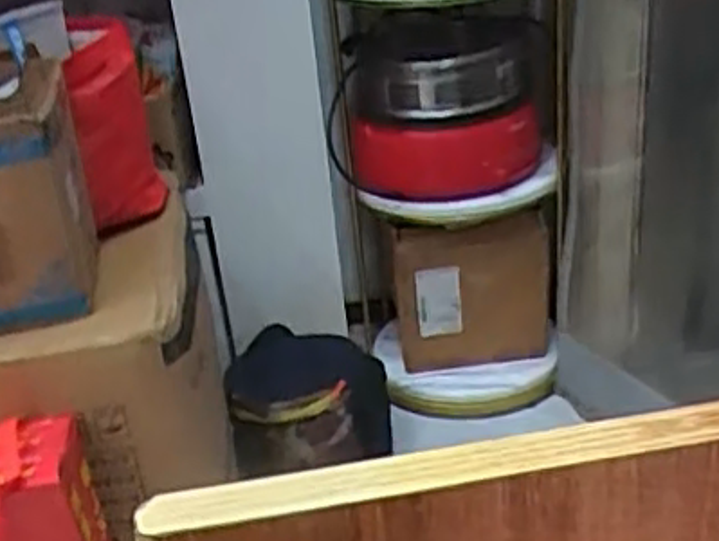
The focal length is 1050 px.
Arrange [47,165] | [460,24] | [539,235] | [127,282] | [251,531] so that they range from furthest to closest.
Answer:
[539,235] > [460,24] > [127,282] > [47,165] > [251,531]

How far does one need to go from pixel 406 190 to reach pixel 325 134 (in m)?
0.195

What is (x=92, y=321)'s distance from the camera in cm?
133.3

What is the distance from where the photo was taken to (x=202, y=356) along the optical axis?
1500mm

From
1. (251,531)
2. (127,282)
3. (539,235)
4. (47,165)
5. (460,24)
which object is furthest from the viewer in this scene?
(539,235)

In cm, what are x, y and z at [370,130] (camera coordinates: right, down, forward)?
(1.9, -24.4, 187.2)

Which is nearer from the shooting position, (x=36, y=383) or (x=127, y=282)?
(x=36, y=383)

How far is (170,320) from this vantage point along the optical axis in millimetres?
1334

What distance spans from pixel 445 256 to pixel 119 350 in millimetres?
832

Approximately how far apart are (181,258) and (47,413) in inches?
13.13

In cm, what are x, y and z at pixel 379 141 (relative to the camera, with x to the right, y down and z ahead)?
(3.5, -22.6, 187.6)

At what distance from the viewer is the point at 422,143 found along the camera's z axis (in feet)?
5.914

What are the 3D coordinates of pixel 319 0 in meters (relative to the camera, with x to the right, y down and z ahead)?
(-0.066, -0.450, 1.804)

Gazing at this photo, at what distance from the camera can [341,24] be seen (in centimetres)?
180.2

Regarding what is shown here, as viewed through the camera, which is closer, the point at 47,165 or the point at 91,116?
the point at 47,165

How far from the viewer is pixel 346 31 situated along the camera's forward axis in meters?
1.804

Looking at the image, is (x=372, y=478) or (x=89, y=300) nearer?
(x=372, y=478)

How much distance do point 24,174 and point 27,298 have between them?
0.486 ft

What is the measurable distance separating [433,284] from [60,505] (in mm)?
999

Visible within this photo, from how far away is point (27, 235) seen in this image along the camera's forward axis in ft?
4.068

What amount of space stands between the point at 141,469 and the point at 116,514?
0.213 ft

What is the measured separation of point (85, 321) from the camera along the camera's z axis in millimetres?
1325

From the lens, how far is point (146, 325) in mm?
1301
